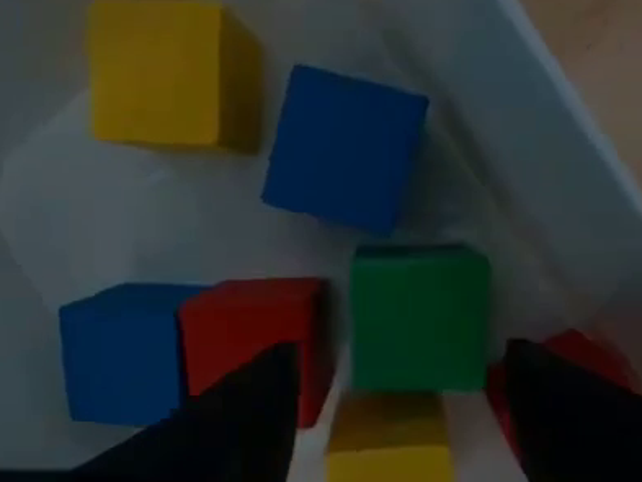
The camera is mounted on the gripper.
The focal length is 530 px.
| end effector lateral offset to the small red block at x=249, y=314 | left: 0.04 m |
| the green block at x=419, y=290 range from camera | 0.12 m |
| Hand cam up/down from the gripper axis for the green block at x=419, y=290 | up |
